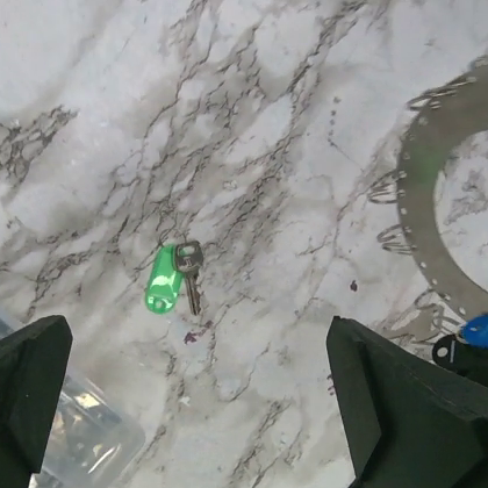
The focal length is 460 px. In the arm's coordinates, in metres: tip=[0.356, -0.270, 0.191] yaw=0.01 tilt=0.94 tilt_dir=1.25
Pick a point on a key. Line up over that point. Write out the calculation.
Key: pixel (187, 253)
Where the gripper would land: (106, 299)
Error right in the image ≈ 0.056 m
Error up in the image ≈ 0.030 m
Image right, in the arm's axes = (cos(yaw), sin(yaw)) = (cos(0.01), sin(0.01)) = (1.000, 0.010)
Image up, in the arm's axes = (-sin(yaw), cos(yaw)) = (-0.010, 1.000)
Move = error right × image right + error up × image up = 0.056 × (1.000, 0.010) + 0.030 × (-0.010, 1.000) = (0.056, 0.031) m
Target = tip + move = (0.356, -0.270) + (0.056, 0.031) = (0.412, -0.239) m
Distance to move = √(0.056² + 0.031²) = 0.064 m
Lined up to begin with (within 0.02 m)? 0.064 ≥ 0.02, so no
